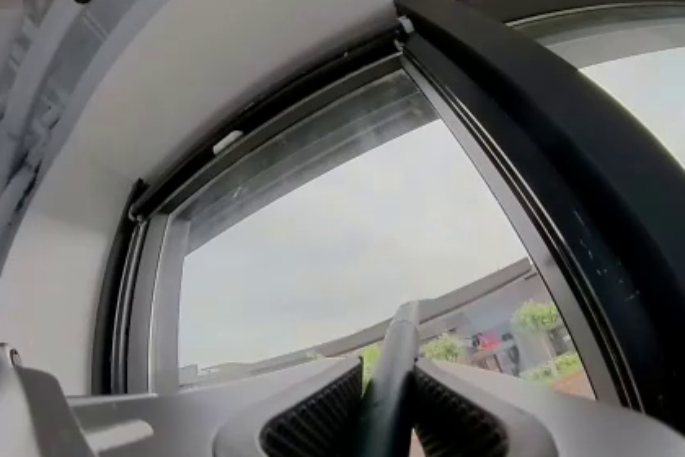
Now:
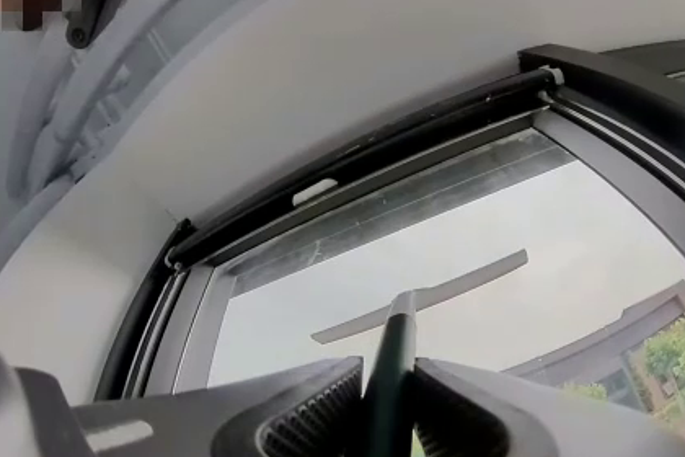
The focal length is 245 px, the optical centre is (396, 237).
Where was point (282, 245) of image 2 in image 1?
[216, 187]
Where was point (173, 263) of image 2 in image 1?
[136, 216]
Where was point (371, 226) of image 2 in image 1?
[275, 162]
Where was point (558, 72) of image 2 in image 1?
[408, 23]
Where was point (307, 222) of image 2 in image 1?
[232, 165]
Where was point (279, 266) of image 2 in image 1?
[215, 203]
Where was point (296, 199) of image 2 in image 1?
[215, 149]
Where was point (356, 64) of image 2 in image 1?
[250, 34]
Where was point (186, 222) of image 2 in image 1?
[140, 182]
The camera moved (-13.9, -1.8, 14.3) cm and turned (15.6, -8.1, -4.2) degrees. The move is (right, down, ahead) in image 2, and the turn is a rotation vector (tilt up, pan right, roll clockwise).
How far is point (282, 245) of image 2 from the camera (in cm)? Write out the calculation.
Match in image 1: (216, 187)
Lens distortion: too large to triangulate
Estimated depth ≈ 47.8 cm
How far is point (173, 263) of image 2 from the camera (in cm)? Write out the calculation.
Match in image 1: (136, 216)
Lens distortion: too large to triangulate
Estimated depth ≈ 42.8 cm
